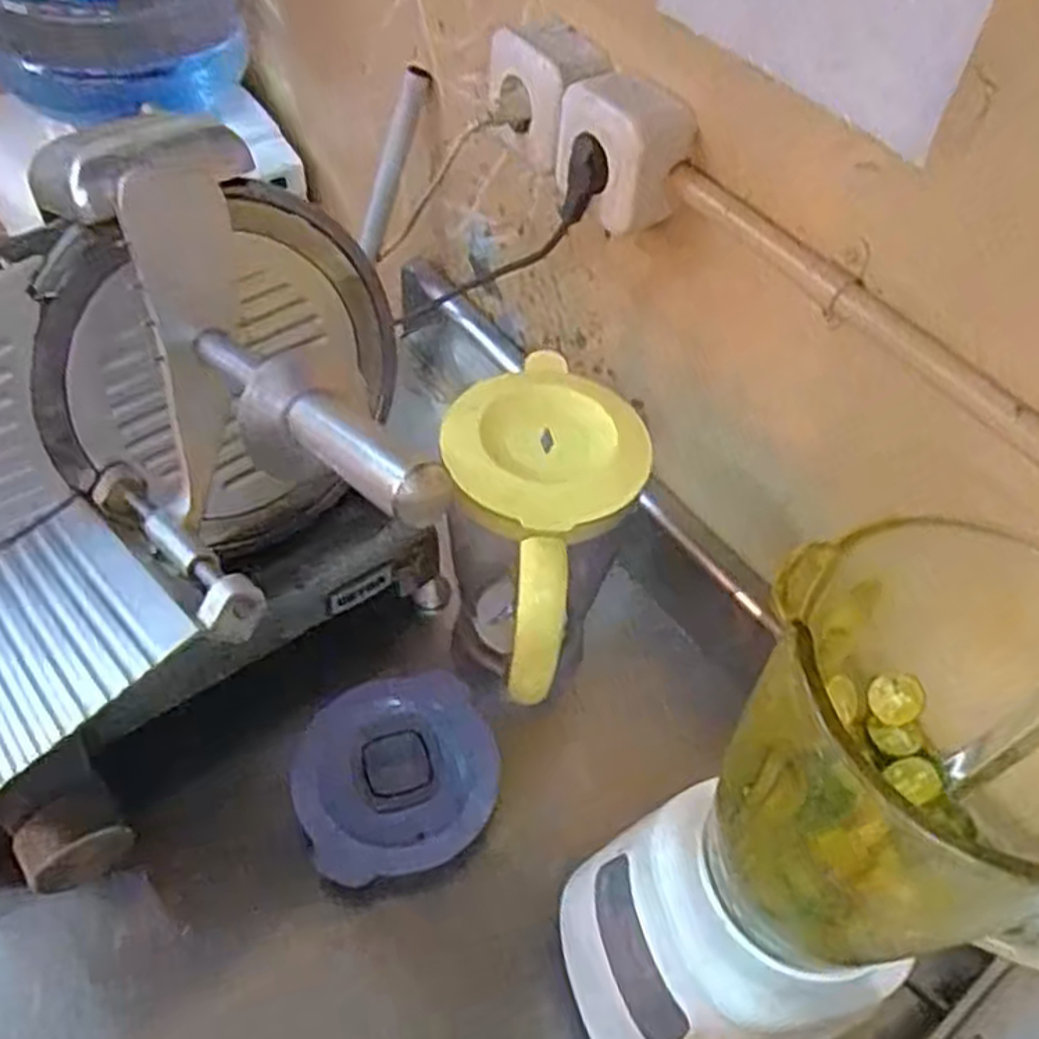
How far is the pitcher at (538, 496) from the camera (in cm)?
64.3
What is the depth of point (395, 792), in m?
0.644
